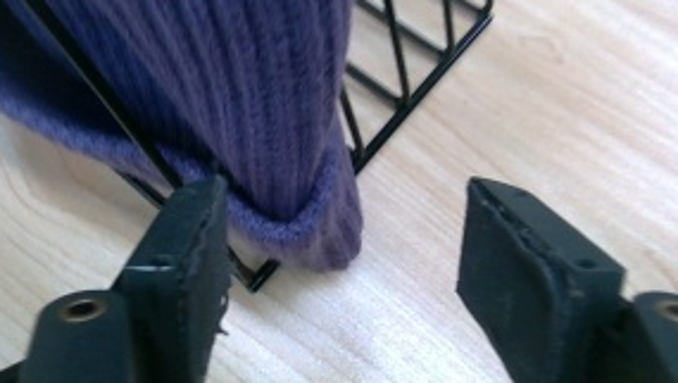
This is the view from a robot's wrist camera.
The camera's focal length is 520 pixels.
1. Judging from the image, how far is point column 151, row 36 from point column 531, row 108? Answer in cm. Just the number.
17.0
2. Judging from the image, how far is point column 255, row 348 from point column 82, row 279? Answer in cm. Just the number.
6.5
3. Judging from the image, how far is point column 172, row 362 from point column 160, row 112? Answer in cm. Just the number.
7.6
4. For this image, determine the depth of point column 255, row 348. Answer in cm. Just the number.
17.2
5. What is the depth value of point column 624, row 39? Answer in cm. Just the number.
23.8
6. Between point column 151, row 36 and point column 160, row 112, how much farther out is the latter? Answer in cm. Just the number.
3.5
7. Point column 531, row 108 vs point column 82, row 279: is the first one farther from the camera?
Yes
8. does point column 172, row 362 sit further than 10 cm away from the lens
No
